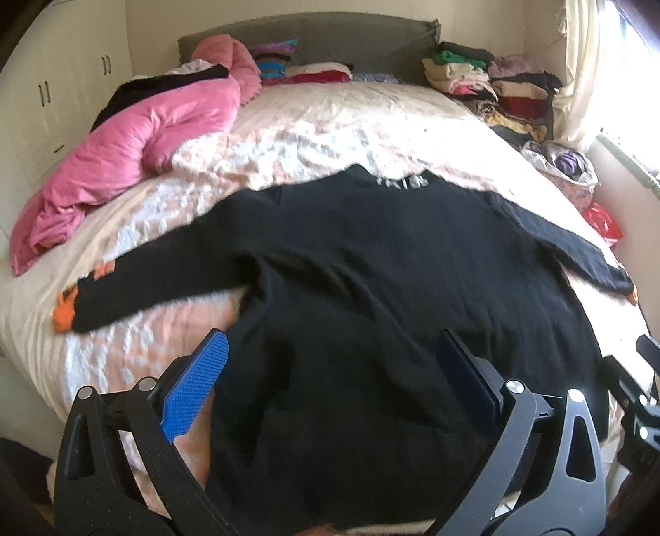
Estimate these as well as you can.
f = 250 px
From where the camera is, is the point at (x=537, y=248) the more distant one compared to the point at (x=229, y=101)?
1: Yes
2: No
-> 2
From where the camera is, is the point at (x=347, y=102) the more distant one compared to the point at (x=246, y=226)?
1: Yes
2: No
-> 1
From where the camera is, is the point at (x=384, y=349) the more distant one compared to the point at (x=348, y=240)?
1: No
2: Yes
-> 1
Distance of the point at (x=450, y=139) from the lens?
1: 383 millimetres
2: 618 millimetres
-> 2
